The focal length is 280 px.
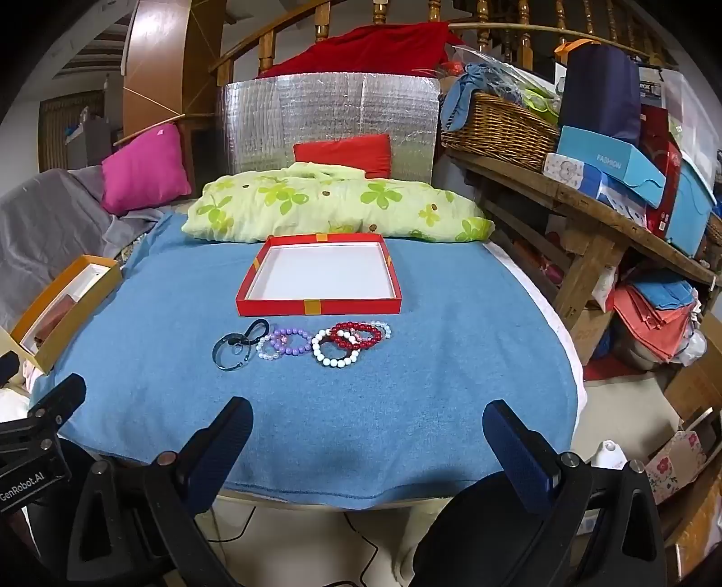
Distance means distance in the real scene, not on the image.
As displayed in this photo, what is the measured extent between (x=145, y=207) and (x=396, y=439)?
1115 millimetres

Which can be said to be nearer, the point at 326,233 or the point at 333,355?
the point at 333,355

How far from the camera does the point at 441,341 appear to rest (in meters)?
0.401

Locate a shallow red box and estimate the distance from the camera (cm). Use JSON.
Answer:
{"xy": [318, 307], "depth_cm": 42.4}

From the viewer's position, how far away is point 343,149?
1016 millimetres

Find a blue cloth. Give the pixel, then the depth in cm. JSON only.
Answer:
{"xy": [406, 388], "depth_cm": 34.5}

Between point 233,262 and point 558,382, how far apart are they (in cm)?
69.3

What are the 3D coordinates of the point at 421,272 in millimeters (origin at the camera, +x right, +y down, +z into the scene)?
(116, -95, 562)

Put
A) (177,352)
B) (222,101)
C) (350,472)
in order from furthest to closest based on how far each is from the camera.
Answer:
(222,101) → (177,352) → (350,472)

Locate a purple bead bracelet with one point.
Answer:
[291,341]

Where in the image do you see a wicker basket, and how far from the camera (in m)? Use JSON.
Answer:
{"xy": [498, 128], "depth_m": 0.639}

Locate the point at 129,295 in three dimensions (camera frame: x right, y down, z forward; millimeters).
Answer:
(-554, -53, 473)

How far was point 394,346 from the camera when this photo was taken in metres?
0.391

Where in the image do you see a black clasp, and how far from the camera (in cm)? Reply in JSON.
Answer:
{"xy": [234, 350], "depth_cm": 37.5}

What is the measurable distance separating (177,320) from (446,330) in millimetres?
461

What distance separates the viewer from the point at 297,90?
86.9cm

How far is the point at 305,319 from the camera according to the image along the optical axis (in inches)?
16.81

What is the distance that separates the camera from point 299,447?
0.968ft

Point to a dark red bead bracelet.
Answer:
[356,338]

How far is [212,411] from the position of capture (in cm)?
30.7

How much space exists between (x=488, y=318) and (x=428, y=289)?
0.408 ft

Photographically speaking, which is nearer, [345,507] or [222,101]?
[345,507]

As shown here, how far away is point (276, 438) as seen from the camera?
0.971 ft
